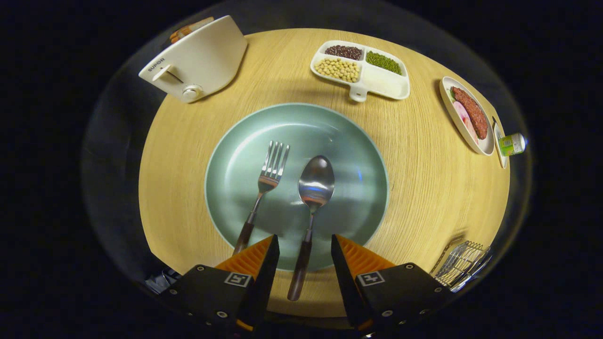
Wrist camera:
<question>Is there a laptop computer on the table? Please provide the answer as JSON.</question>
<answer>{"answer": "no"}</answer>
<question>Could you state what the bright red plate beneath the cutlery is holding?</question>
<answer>The plate is pale green, not red; it holds a fork and a spoon.</answer>
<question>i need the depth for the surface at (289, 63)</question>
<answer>about 19.2 cm</answer>
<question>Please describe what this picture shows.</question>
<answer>A two-jawed gripper is positioned over a light wooden table set with a plate holding cutlery, along with a toaster, a divided dish of beans and other food items.</answer>
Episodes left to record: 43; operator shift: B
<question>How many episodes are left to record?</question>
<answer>There are 43 episodes left to record.</answer>
